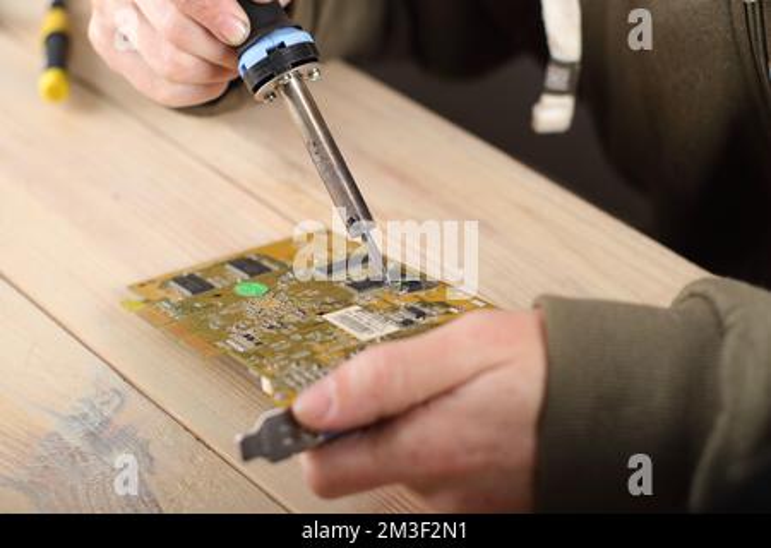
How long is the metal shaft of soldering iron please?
Roughly 0.107 meters
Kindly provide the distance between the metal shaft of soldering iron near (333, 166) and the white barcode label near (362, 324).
Roughly 0.092 meters
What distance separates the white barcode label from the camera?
Roughly 0.793 meters
